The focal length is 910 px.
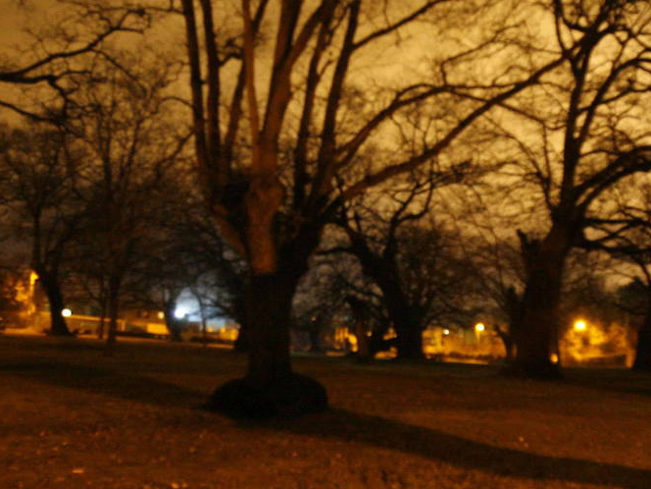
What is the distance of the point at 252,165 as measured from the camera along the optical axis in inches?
462

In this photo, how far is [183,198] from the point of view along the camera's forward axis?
33.4 meters

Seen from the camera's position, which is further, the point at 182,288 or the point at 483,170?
the point at 182,288

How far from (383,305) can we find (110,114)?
2028cm

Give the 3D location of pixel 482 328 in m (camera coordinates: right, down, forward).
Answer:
(12.25, 6.50, 69.86)

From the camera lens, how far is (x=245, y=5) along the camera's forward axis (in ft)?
40.2

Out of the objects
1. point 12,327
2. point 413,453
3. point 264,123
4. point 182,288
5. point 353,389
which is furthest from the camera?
point 12,327

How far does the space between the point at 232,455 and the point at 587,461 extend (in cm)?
350

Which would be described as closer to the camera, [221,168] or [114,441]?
[114,441]

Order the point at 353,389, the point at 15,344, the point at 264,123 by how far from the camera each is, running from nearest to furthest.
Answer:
1. the point at 264,123
2. the point at 353,389
3. the point at 15,344

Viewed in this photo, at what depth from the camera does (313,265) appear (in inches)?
1511

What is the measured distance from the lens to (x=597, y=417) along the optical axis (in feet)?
41.9

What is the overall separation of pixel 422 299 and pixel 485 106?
30577 millimetres

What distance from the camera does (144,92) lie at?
53.7ft

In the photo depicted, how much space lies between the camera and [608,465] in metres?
8.78

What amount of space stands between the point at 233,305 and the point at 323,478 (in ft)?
119

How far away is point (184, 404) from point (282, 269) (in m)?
2.35

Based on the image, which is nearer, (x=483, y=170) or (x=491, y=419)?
(x=491, y=419)

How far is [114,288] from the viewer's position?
101 feet

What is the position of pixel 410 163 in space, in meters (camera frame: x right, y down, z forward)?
(1.18, -1.12, 12.46)

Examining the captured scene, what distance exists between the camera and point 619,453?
9566 mm

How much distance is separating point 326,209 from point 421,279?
2753cm

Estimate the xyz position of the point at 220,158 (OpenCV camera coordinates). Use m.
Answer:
(-1.42, -1.18, 12.52)
